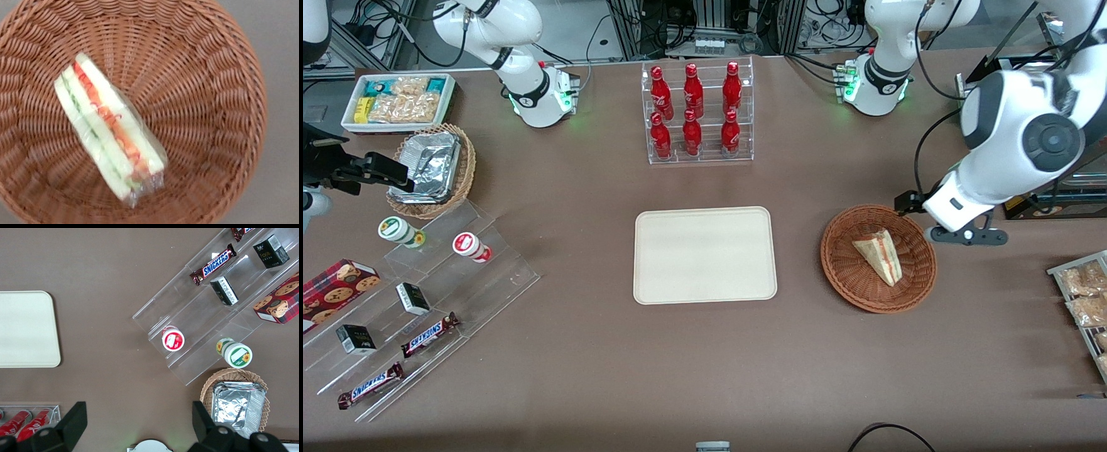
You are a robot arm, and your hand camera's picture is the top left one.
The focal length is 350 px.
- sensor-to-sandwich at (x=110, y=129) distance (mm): 306
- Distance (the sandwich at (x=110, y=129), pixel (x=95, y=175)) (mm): 112
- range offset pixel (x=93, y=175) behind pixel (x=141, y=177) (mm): 113
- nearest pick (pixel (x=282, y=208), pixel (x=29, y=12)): pixel (x=29, y=12)
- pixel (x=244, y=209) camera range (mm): 434
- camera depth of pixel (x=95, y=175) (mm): 397
